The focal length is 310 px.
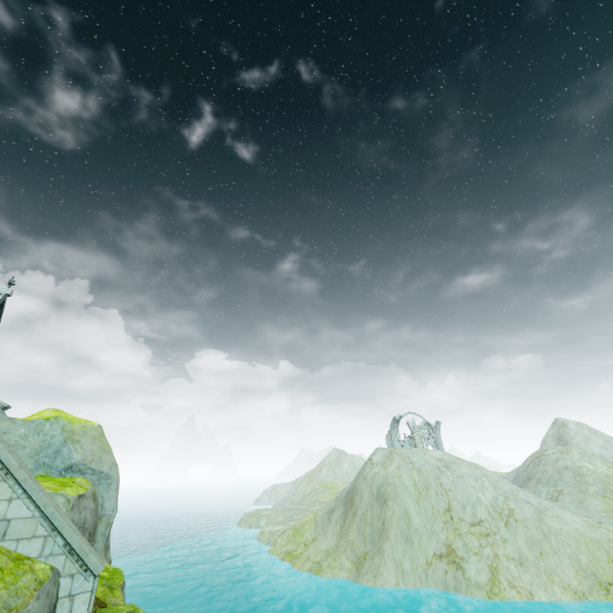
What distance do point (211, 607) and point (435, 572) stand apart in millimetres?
18393

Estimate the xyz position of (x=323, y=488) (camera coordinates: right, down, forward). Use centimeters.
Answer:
(324, 3511, 5928)

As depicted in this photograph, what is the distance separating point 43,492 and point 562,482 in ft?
118

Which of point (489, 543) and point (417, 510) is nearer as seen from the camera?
point (489, 543)

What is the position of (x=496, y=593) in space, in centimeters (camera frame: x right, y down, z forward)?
(1149, 1733, 1852)

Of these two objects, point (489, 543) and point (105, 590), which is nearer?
point (105, 590)

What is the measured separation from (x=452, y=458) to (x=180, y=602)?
26.7 m

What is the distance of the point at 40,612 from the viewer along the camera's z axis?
6012mm

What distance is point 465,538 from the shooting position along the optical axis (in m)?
21.6

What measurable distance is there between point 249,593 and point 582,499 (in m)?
28.6

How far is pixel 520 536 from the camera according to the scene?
20.9 m

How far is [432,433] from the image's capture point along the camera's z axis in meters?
53.4

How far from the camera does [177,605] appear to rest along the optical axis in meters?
25.8

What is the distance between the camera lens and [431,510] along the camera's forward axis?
2342cm

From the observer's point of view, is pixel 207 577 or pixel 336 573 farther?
pixel 207 577

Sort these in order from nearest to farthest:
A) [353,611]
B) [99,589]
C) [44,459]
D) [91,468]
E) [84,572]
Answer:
[84,572] → [99,589] → [44,459] → [91,468] → [353,611]

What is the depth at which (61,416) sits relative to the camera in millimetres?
11156

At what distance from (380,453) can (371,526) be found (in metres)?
6.22

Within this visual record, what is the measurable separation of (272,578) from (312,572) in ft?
14.5

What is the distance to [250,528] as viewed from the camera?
4559cm

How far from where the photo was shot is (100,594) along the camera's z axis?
28.4 ft

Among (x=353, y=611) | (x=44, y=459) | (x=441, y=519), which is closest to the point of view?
(x=44, y=459)

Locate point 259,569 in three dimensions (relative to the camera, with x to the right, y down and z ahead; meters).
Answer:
(-4.65, 25.77, 30.05)
